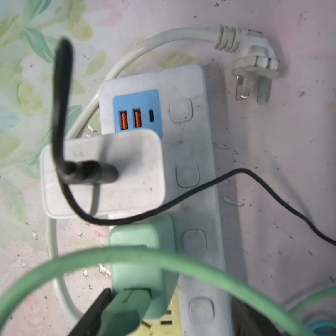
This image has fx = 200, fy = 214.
Prompt: Align with the white charger near (127,171): left or right?
Response: Left

Prompt: Determine whether the power strip near (191,146) is within 100 millimeters of the end-effector fingertips. Answer yes or no.
Response: Yes

Prompt: How far must you still advance to be level with the white charger near (127,171)?
Response: Approximately 14 millimeters

Prompt: For alignment with the white charger near (127,171), how much vertical motion in the tool frame does the gripper need?
Response: Up: 55 millimeters

